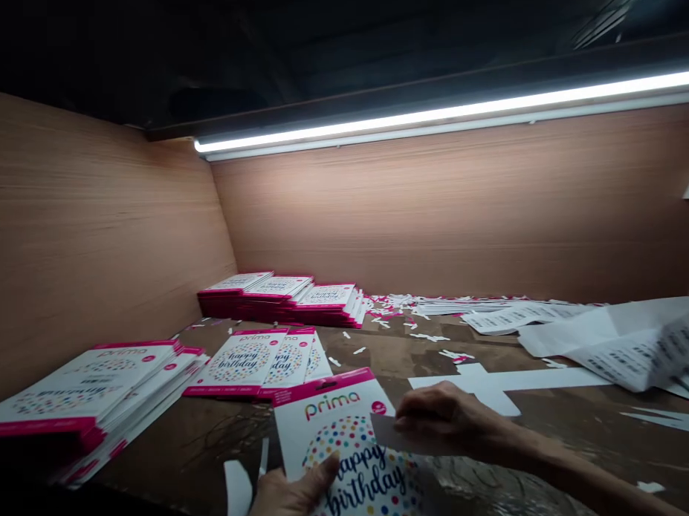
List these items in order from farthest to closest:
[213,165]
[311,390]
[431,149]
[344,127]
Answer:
[213,165]
[431,149]
[344,127]
[311,390]

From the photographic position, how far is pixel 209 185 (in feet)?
2.08

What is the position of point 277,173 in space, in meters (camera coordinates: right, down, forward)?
(-0.183, -0.303, 0.621)

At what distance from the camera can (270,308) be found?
0.59 m

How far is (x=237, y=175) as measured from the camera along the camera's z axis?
0.64 meters

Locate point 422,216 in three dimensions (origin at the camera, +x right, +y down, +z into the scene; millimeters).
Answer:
(205, -147, 652)

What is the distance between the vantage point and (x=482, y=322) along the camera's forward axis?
1.899 ft

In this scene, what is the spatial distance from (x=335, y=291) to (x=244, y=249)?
1.194 ft

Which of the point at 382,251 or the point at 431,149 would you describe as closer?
the point at 431,149

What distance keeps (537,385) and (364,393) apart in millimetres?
294

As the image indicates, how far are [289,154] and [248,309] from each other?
0.55 m

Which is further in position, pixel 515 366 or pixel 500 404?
pixel 515 366

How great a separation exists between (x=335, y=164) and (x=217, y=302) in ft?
1.90

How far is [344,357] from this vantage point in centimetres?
46.6

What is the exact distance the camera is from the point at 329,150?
0.59 m

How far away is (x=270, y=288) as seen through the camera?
0.63 meters

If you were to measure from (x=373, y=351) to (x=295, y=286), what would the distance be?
292mm

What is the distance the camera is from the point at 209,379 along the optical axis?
0.40 metres

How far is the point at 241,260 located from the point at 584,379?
2.859 feet

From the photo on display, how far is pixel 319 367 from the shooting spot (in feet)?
1.42

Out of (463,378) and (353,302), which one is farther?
(353,302)

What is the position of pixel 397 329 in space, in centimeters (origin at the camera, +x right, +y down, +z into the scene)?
(12.2, 22.6, 56.5)

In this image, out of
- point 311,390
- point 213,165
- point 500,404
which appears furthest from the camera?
point 213,165
